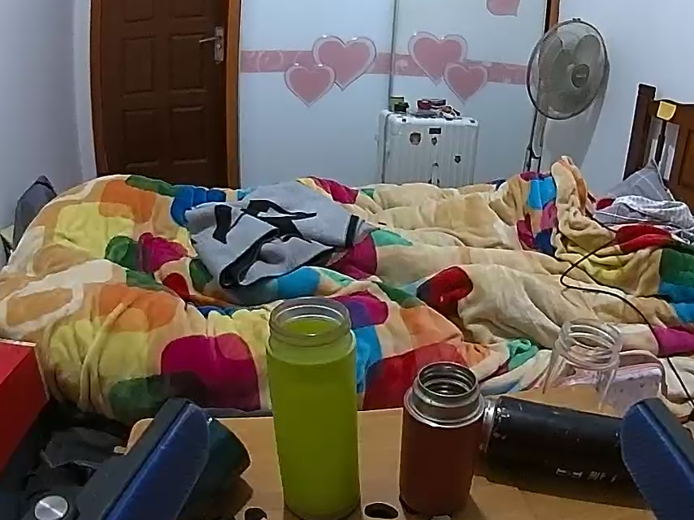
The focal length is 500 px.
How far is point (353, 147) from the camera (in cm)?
230.1
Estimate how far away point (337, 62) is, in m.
2.130
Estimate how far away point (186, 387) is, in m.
0.598
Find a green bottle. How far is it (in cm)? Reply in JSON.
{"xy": [314, 343], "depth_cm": 30.8}
